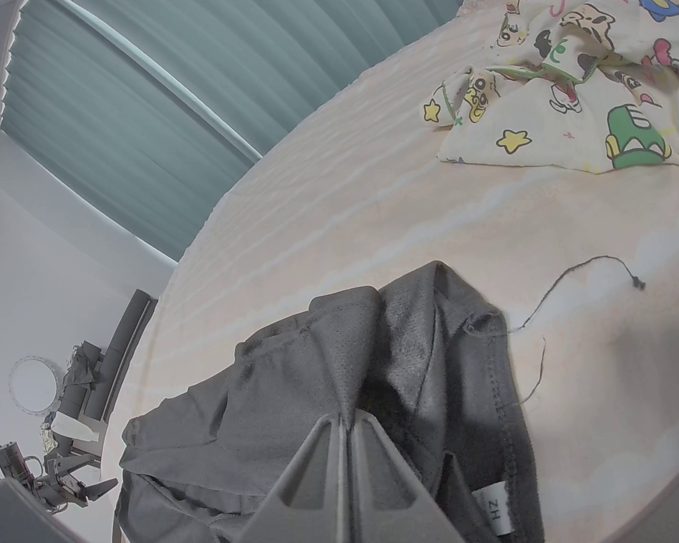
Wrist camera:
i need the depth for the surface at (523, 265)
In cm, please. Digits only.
10.5

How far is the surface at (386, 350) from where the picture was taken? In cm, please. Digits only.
11.1

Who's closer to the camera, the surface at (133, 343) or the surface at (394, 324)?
surface at (394, 324)

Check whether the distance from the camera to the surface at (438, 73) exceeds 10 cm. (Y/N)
Y.

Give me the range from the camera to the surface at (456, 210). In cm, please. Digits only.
15.3

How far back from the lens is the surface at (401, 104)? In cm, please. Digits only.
33.7

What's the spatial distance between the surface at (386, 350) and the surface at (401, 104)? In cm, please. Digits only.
38.2

